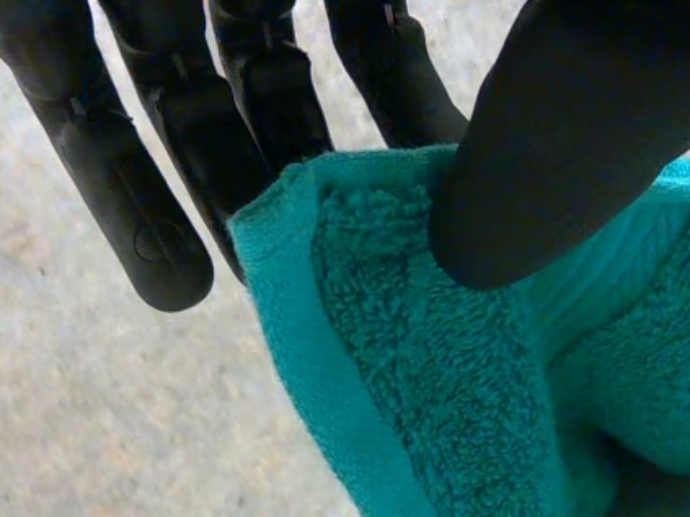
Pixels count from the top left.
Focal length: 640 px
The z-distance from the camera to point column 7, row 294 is 22.2 in.
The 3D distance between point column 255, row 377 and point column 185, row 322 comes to 3.3 in.
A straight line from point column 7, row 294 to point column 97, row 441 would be 6.0 in long.
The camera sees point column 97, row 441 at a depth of 21.9 in.
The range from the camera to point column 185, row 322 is 23.4 in.
